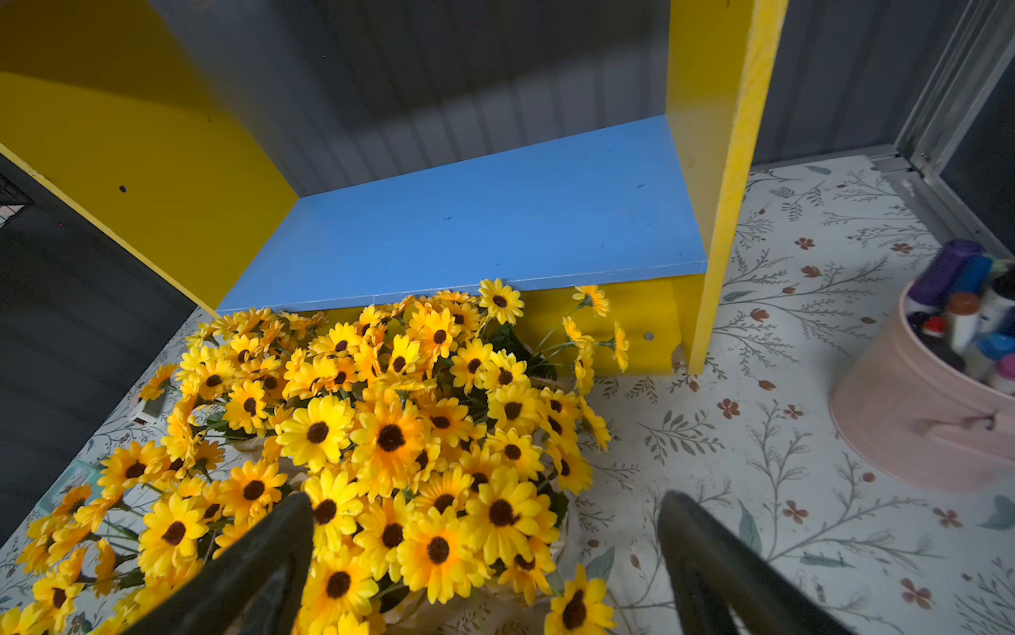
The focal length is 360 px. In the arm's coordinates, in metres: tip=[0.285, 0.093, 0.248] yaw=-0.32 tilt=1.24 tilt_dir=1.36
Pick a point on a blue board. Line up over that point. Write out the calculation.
Blue board: pixel (572, 210)
Going straight down, the gripper lands at: (556, 581)
Error right in the image ~ 0.045 m
Error up in the image ~ 0.253 m
Image right, in the arm's axes = (cos(yaw), sin(yaw)) = (cos(-0.32), sin(-0.32)) = (0.949, -0.315)
Image up, in the arm's axes = (-sin(yaw), cos(yaw)) = (0.315, 0.949)
Move = error right * image right + error up * image up = 0.045 * (0.949, -0.315) + 0.253 * (0.315, 0.949) = (0.122, 0.226) m
Goal = tip + move = (0.285, 0.093) + (0.122, 0.226) = (0.407, 0.319) m
Distance to move = sqrt(0.122**2 + 0.226**2) = 0.257 m
Lined up before the move (within 0.02 m)? 0.257 >= 0.02, so no
